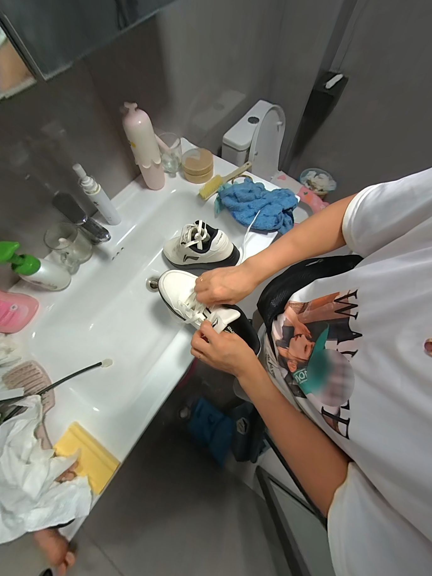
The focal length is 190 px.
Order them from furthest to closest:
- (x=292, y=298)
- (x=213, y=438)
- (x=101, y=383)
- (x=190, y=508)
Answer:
1. (x=213, y=438)
2. (x=190, y=508)
3. (x=101, y=383)
4. (x=292, y=298)

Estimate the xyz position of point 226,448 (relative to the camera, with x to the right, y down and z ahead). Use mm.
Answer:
(56, 832, 963)

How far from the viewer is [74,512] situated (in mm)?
320

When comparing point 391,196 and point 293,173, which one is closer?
point 391,196

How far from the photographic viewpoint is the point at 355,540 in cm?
17.3

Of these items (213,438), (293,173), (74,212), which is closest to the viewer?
(74,212)

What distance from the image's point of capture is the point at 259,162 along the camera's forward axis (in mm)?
1277

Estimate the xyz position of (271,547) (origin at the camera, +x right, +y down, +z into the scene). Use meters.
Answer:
(0.217, 1.012, 0.722)

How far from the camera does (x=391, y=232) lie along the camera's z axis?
240mm

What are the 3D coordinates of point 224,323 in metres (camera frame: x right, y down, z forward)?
(0.015, 0.068, 0.352)

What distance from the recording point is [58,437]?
382 millimetres

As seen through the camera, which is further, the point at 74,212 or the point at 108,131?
the point at 108,131

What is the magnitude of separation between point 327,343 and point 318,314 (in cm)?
4.2

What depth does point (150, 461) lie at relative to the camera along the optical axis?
0.82 m

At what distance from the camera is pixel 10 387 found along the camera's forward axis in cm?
39.5

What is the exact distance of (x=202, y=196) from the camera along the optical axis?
2.056ft

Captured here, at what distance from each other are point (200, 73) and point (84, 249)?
88.2cm

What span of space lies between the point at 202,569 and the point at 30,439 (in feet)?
2.03

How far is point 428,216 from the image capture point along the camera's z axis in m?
0.20

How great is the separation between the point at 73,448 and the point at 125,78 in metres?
1.03

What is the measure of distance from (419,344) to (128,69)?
0.95m

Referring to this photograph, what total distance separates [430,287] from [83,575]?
68.2 cm

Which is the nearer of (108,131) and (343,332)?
(343,332)
